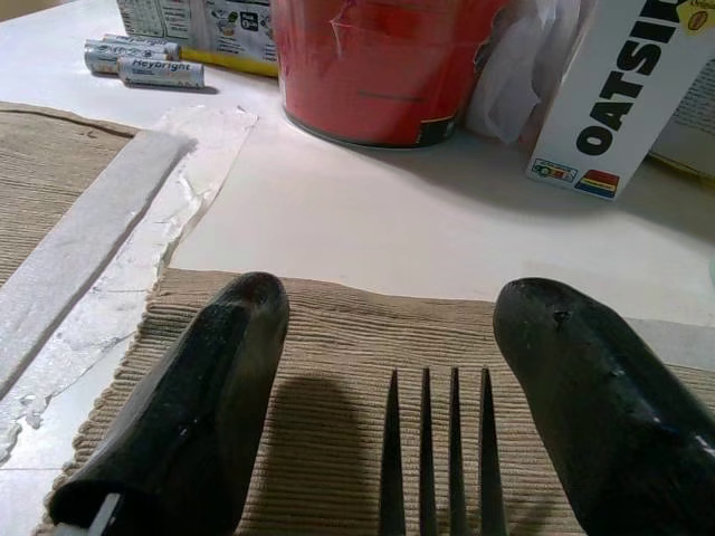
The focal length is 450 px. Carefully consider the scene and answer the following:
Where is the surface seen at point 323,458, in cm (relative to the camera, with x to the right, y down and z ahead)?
(-0.7, 4.4, 10.0)

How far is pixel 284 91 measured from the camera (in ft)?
0.811

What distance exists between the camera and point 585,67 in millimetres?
189

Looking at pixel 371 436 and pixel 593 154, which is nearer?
pixel 371 436

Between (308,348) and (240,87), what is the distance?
214 millimetres

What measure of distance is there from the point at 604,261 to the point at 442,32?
0.393 feet

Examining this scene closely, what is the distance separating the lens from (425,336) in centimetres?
13.3

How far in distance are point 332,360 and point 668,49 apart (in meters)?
0.176

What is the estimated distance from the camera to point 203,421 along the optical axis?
0.193 ft

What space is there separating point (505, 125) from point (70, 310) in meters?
0.205

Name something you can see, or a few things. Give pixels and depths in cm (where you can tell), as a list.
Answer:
- red bowl [384, 67]: 20.5 cm
- Oatside carton [642, 94]: 18.7 cm
- fork [427, 471]

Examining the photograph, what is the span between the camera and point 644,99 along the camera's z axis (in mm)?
188

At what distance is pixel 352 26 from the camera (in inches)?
7.67

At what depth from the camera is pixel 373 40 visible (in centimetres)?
19.7

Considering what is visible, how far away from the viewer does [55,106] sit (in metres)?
0.224

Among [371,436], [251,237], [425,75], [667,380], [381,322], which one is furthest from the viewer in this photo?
[425,75]

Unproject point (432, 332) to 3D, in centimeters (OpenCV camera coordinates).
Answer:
(2.3, 2.1, 13.5)

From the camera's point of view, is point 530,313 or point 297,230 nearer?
point 530,313
